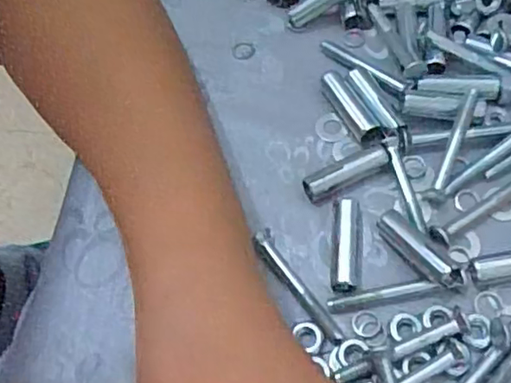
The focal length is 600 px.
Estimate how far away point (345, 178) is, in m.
0.265
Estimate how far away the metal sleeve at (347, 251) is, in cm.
25.9
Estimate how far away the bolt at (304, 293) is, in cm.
24.6
